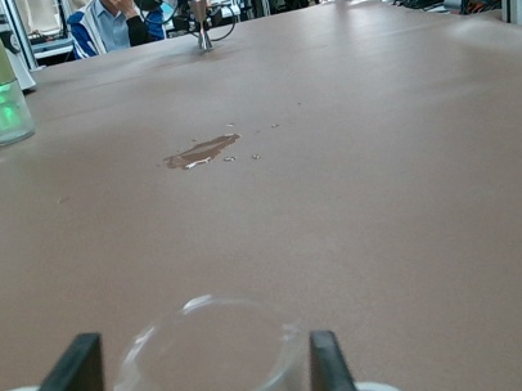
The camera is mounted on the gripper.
Seen from the wrist camera, the cup at 215,376 is offset from the fingertips by 0.1 cm right.
Along the tool axis, the cup at 215,376 sits beyond the tool tip by 4.3 cm.
Only counting the approach direction, the small wet spill at 203,152 is forward of the fingertip plane by 34.2 cm.
To point right at the small wet spill at 203,152, I need to shift 2.2 cm left and 3.5 cm up.
